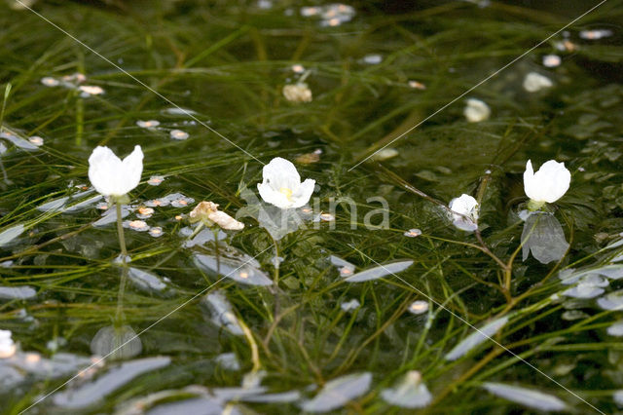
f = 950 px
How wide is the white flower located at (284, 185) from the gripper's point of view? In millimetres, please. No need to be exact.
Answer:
17 millimetres
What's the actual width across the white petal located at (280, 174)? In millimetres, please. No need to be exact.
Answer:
I'd say 12 millimetres.
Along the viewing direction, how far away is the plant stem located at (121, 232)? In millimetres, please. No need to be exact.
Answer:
The depth is 279 millimetres.
